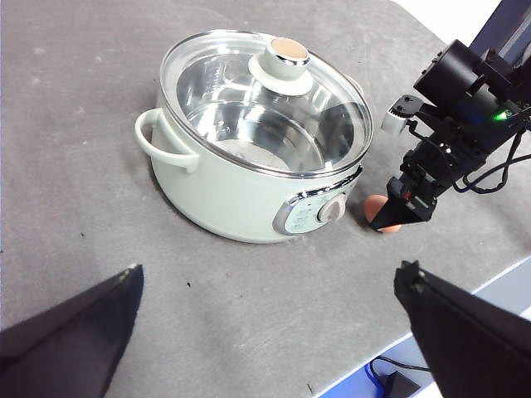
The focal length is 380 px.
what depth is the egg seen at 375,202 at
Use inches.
20.1 in.
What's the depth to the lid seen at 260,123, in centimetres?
52.5 cm.
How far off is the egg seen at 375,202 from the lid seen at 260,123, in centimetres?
19.1 cm.
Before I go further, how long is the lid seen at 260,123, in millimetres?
239 mm.
